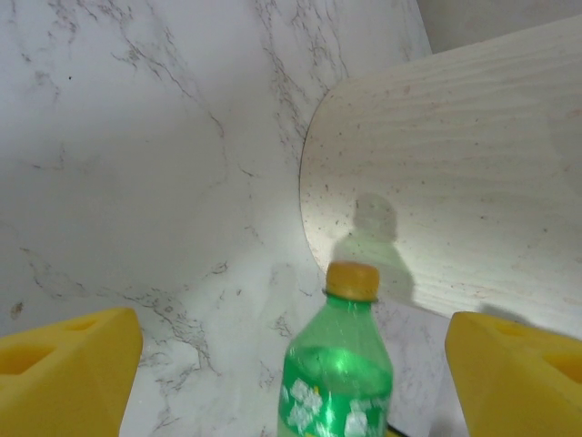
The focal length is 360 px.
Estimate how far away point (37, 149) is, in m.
0.160
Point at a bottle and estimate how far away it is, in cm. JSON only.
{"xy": [336, 384], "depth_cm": 17.7}
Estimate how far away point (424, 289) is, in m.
0.262
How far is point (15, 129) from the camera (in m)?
0.153
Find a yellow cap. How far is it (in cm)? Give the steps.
Pixel: (355, 281)
Edge pixels: (350, 298), (355, 262)
Span in pixels = sqrt((355 - 350)^2 + (298 - 262)^2) = 36 px
Physical span ≈ 2.0 cm
Depth = focal length * physical span / span in pixels = 360 * 2.0 / 36 = 20.0 cm
